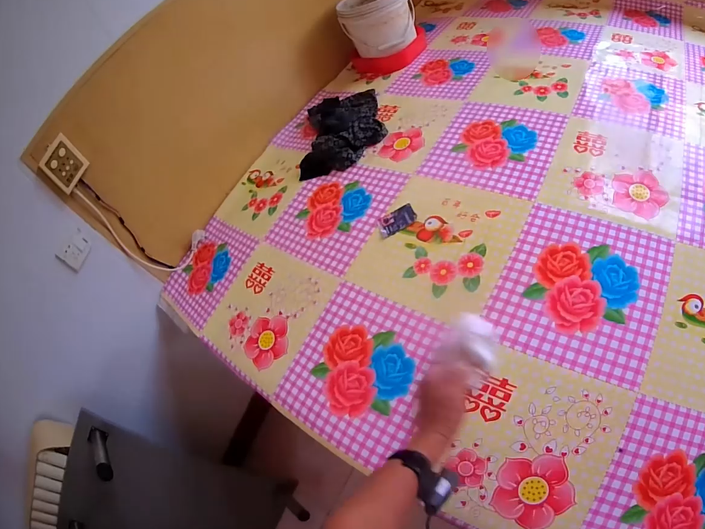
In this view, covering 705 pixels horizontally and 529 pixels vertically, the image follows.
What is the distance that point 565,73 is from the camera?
86.0cm

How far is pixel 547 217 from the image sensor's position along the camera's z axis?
2.174 feet

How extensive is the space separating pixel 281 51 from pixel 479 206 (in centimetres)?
92.4

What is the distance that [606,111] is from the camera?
0.73 m

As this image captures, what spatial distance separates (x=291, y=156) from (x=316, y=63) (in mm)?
404

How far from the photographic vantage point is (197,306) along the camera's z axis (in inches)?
39.50

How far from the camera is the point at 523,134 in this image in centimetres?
80.2

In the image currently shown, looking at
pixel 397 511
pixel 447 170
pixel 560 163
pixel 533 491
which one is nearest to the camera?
pixel 397 511

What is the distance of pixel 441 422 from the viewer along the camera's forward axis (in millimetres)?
540

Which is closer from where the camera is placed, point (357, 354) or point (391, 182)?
point (357, 354)

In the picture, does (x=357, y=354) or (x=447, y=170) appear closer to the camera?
(x=357, y=354)

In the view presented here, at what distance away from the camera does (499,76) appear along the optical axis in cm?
97.1

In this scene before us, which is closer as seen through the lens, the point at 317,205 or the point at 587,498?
the point at 587,498

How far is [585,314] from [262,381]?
663 mm

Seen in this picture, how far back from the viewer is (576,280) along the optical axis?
1.888 feet

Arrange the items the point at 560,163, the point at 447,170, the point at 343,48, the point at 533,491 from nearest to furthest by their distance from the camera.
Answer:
the point at 533,491 < the point at 560,163 < the point at 447,170 < the point at 343,48

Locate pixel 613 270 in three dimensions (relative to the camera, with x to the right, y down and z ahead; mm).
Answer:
(460, 13, 548)

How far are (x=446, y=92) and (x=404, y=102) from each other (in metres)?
0.13

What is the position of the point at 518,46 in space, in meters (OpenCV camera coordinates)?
(0.521, -0.754, 1.023)

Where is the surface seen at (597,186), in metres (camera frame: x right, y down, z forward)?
(0.499, -0.166, 0.640)

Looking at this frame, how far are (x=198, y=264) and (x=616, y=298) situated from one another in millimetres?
1097

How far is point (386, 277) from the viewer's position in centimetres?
76.7

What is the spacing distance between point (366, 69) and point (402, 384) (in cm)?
115.7
